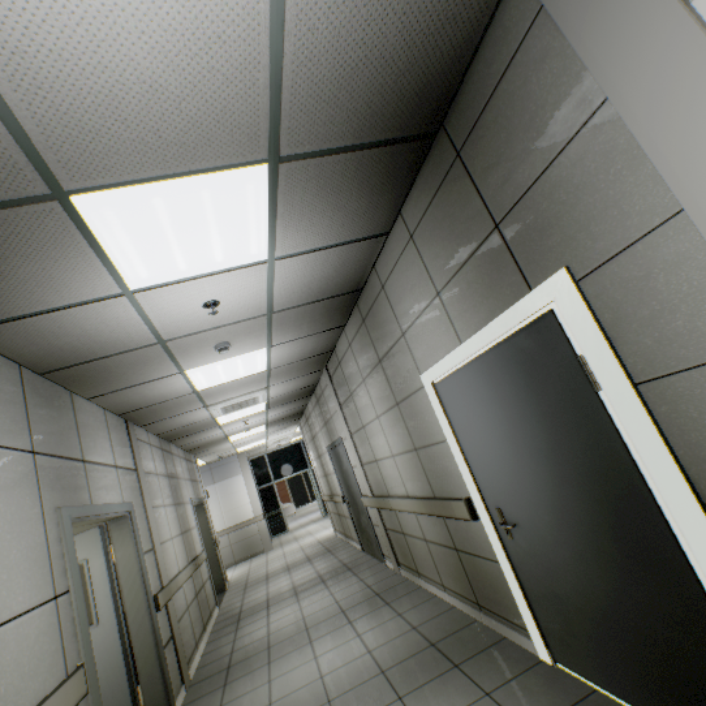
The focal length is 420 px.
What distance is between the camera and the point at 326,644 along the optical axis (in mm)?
4740

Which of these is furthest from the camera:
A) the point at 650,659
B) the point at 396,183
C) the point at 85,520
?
the point at 85,520

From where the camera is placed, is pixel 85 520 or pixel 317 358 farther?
pixel 317 358

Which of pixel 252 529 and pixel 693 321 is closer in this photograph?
pixel 693 321

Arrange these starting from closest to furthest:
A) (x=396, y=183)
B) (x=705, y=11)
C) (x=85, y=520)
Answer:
(x=705, y=11) → (x=396, y=183) → (x=85, y=520)

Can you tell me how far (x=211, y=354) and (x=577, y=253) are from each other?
3683 mm

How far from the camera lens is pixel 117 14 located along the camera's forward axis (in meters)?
1.28

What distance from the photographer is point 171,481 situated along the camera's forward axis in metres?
7.38

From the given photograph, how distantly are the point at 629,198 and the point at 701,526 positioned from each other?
1.27 m

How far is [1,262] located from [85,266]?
0.38m

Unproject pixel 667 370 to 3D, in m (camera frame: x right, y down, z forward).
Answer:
(1.18, 0.06, 1.60)

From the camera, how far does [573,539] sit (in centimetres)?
237

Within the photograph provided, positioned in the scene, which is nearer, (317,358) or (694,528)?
(694,528)

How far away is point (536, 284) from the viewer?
2.08m

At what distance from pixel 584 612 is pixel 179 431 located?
267 inches

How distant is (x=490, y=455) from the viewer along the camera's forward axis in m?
2.93

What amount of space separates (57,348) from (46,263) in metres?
1.17

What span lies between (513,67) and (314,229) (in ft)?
4.96

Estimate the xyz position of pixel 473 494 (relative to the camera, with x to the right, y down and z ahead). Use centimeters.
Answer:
(94, 110, 331)

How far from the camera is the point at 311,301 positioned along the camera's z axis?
4.13 metres

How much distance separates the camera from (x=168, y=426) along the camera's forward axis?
22.6ft

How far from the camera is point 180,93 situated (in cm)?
160

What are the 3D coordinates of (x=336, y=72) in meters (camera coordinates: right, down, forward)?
(-0.07, -1.23, 1.78)
